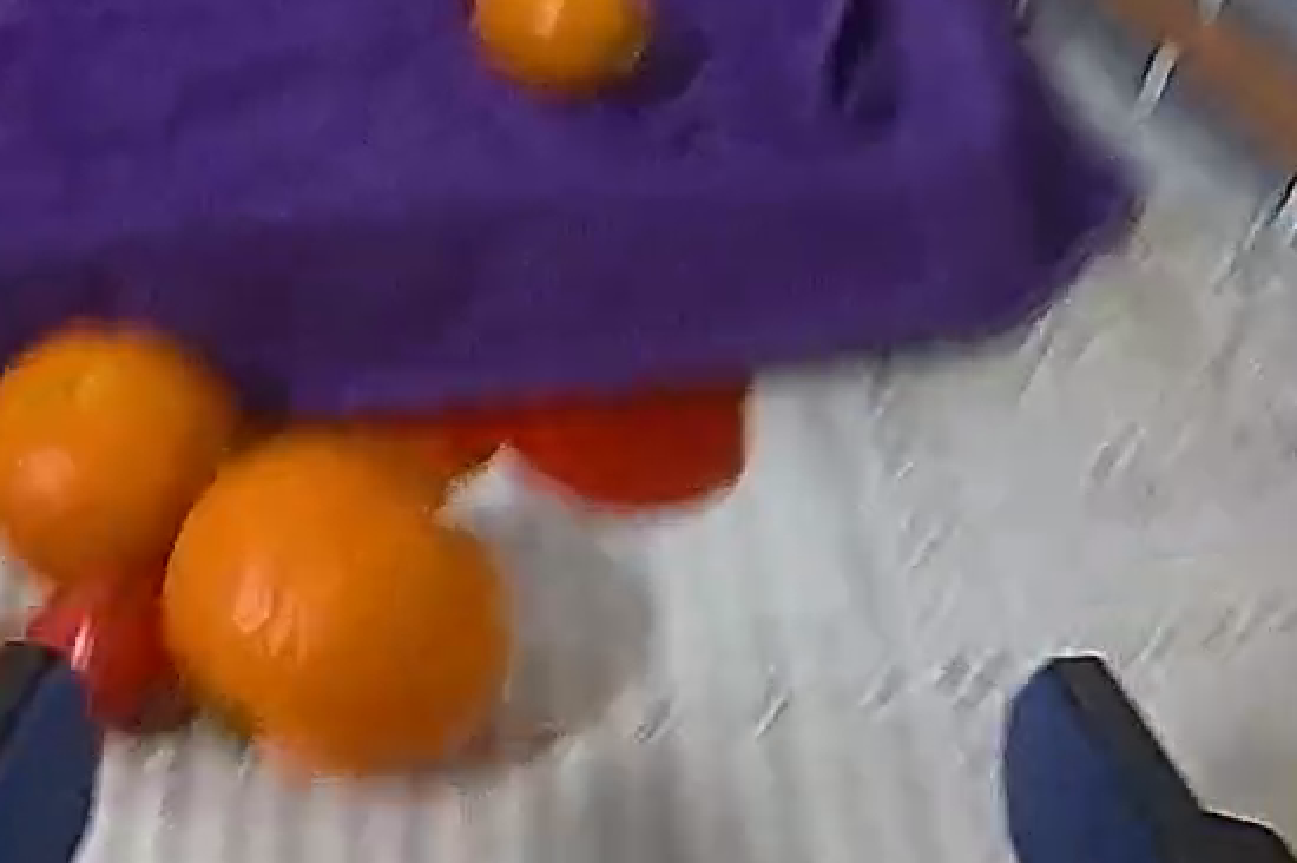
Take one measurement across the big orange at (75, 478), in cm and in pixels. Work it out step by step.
Real size ≈ 3.8 cm
Edge pixels: (26, 562), (159, 337)
Size in the image = √((159 - 26)² + (562 - 337)²) = 261 px
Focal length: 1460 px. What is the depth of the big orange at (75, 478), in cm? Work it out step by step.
Distance from the camera = focal length × real size / size in the image = 1460 × 3.8 / 261 = 21.3 cm
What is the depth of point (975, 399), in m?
0.224
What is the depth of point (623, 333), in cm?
22.3
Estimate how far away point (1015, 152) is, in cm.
22.1
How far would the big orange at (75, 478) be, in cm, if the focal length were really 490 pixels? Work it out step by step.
Distance from the camera = focal length × real size / size in the image = 490 × 3.8 / 261 = 7.1 cm
